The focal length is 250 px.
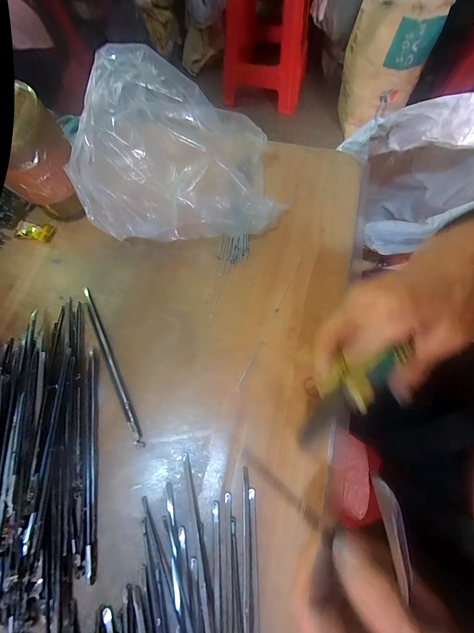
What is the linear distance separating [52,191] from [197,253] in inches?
6.73

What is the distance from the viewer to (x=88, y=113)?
0.236 metres

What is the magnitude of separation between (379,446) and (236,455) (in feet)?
0.640

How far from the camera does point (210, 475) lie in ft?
0.742

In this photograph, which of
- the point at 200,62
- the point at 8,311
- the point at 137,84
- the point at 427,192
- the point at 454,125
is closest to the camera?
the point at 137,84

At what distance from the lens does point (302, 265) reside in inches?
11.62

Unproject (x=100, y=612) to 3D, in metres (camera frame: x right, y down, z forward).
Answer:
(-0.107, 0.233, 0.196)

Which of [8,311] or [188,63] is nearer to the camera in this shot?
[8,311]

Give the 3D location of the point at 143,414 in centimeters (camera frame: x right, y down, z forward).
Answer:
(-9.2, 9.7, 24.6)

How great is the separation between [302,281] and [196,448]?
0.681 ft

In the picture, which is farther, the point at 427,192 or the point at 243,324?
the point at 427,192

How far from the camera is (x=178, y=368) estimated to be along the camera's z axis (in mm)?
260

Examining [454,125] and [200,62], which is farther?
[200,62]

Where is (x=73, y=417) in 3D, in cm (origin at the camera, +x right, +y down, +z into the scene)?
(-15.7, 9.6, 23.9)

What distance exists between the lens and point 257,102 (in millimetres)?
1346

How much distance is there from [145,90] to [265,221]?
0.171m

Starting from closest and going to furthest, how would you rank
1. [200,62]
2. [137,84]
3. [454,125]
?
[137,84]
[454,125]
[200,62]

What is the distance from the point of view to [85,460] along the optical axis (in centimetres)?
23.1

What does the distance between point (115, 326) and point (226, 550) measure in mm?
233

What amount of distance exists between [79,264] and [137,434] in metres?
0.216

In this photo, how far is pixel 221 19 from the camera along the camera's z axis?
119.8cm

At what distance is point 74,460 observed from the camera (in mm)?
228

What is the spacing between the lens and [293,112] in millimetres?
1380
